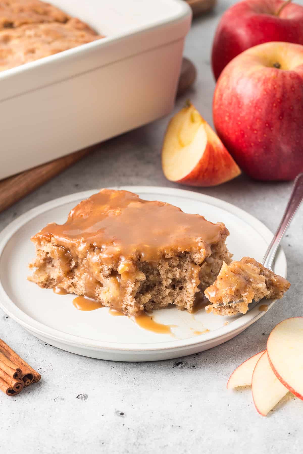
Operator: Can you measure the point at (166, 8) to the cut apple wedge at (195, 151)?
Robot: 3.9 inches.
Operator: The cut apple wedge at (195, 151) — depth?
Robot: 19.1 inches.
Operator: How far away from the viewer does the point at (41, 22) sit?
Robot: 20.7 inches.
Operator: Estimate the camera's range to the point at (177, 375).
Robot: 14.5 inches.
